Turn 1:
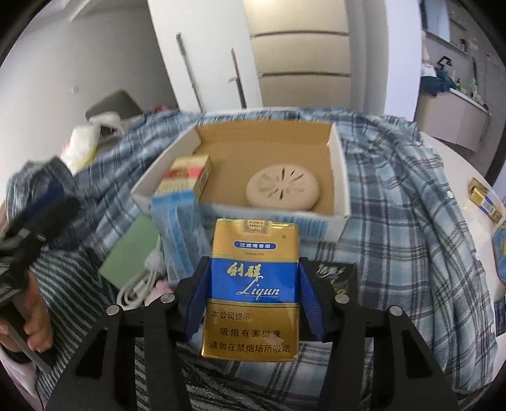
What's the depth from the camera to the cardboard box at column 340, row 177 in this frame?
Around 0.187 metres
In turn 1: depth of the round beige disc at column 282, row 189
Around 0.209 metres
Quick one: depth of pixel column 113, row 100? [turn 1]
Around 0.741 metres
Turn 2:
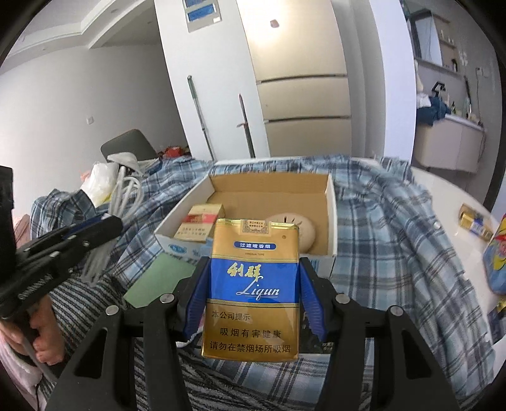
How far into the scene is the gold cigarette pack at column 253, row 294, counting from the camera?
Around 0.099 metres
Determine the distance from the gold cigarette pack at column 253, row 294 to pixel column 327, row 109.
Around 1.114 metres
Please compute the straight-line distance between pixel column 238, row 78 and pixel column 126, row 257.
Around 1.600 metres
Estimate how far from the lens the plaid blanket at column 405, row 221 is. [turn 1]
Around 0.170 metres
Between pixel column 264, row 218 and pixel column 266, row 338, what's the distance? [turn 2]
Around 0.231 metres
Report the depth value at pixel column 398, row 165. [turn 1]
Around 0.209 metres
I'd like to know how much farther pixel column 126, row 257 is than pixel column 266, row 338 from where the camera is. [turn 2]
Around 0.189 metres
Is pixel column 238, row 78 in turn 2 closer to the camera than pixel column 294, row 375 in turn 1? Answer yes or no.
No
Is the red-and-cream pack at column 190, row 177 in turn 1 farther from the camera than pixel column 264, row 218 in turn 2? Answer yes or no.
No
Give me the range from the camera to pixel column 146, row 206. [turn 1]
Around 0.214 metres
